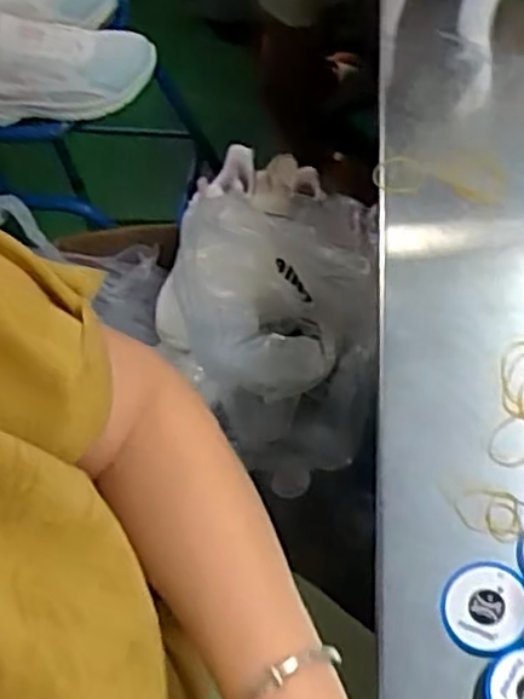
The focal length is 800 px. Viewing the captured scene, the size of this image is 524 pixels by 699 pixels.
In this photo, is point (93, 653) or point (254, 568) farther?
point (254, 568)

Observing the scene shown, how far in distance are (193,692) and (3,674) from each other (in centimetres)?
20.6

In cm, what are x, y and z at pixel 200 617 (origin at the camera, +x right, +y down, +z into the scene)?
(-2.9, 12.5, 36.6)

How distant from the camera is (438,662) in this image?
427 millimetres

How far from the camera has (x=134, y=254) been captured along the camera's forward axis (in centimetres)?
104.1

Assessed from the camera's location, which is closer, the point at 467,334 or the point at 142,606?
the point at 142,606

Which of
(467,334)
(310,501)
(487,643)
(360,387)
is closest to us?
(487,643)

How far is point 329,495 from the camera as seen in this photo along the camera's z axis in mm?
851

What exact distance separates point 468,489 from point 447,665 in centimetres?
10.4

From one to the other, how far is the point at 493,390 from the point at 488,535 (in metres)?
0.10

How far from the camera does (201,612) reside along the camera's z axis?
1.202ft

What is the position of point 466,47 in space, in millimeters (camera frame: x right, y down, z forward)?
(165, -242, 659)

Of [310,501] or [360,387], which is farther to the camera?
[310,501]

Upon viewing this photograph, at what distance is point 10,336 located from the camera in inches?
11.48

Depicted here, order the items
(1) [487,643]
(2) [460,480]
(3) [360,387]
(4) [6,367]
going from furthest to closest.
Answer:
(3) [360,387]
(2) [460,480]
(1) [487,643]
(4) [6,367]

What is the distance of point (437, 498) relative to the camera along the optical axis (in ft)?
1.56

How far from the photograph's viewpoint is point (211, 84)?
1.41 m

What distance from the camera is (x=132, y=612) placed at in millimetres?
329

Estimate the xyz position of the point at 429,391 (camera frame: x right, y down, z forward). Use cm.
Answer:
(10.8, 2.7, 51.5)

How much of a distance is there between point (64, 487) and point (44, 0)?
2.910 ft

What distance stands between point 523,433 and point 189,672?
24.6 cm

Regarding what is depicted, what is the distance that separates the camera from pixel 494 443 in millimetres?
487

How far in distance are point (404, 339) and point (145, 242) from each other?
1.895ft
